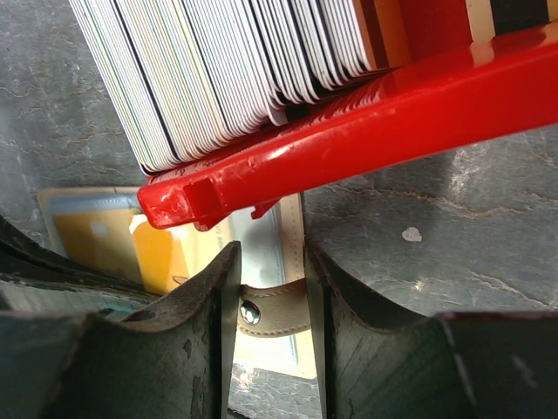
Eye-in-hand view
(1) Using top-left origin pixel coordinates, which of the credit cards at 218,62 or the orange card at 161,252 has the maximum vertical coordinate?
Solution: the orange card
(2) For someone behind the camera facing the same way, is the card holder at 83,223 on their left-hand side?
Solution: yes
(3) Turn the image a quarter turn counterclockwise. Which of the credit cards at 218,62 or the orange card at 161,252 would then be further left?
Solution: the credit cards
